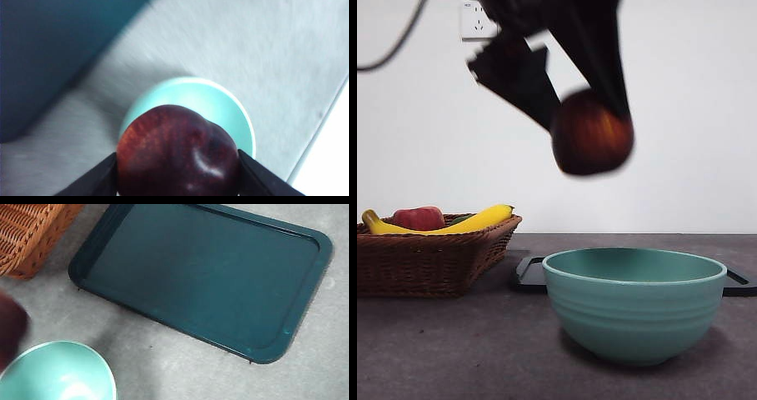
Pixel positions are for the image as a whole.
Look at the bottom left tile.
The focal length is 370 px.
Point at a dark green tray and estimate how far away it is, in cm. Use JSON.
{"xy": [201, 267], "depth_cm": 41.4}
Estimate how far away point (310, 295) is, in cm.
37.3
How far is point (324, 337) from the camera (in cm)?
36.1
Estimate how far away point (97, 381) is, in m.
0.371
